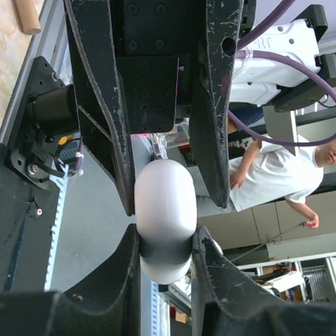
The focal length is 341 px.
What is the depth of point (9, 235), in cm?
37.0
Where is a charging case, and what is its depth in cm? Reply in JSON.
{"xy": [164, 204], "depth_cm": 12.3}
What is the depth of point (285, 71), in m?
0.39
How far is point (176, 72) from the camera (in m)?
0.20
